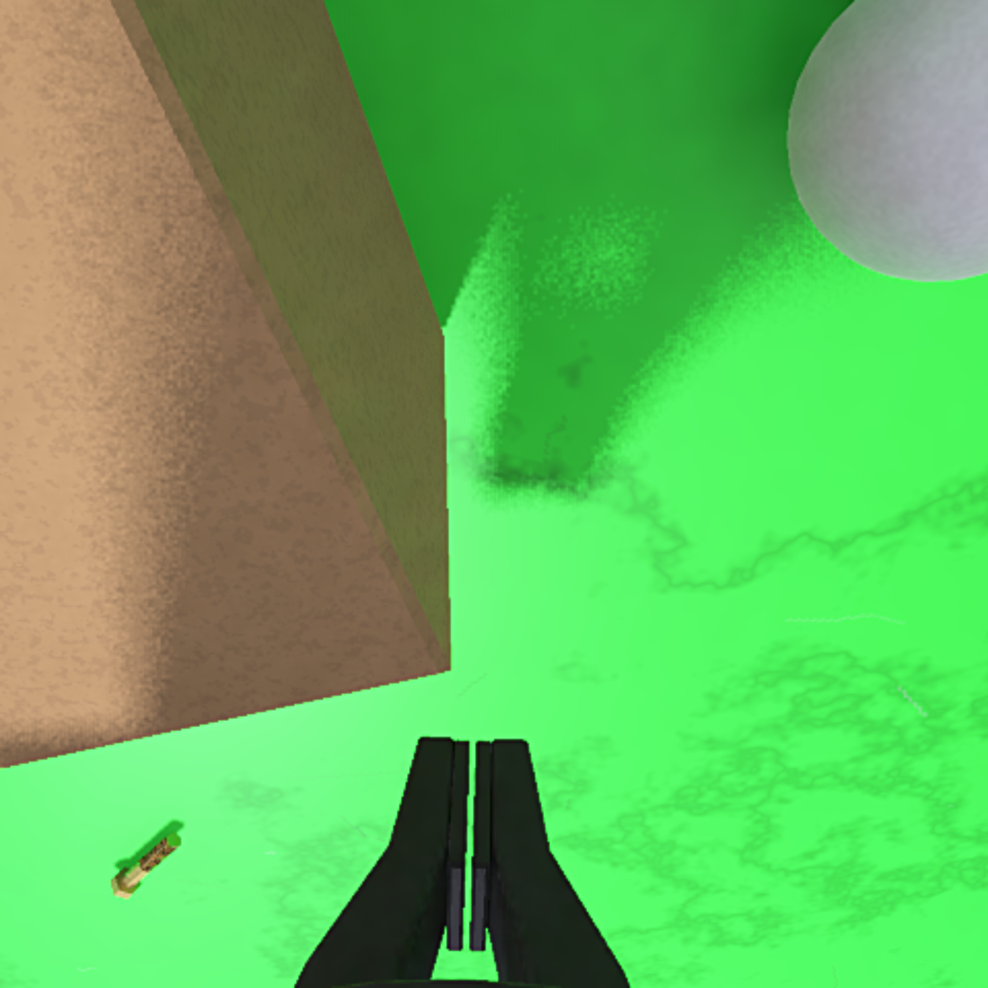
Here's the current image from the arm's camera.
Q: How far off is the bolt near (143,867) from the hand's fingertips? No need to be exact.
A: Approximately 9 centimeters
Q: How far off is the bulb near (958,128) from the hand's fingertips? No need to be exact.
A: Approximately 9 centimeters
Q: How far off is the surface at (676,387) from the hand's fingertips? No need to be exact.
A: Approximately 5 centimeters
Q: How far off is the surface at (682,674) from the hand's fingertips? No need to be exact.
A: Approximately 5 centimeters
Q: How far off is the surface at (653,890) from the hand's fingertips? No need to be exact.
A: Approximately 10 centimeters
